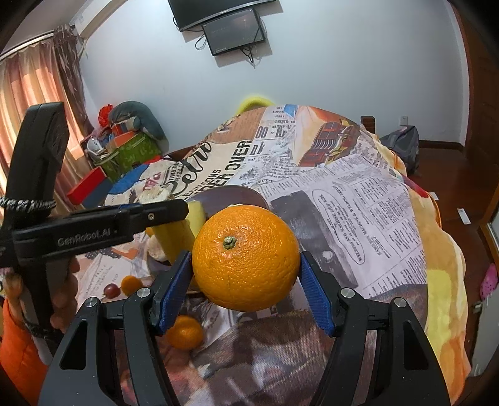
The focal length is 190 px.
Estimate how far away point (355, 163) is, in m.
0.321
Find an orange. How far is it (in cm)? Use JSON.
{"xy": [245, 250], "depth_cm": 9.3}
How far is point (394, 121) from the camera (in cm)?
112.3
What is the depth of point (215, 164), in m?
0.512
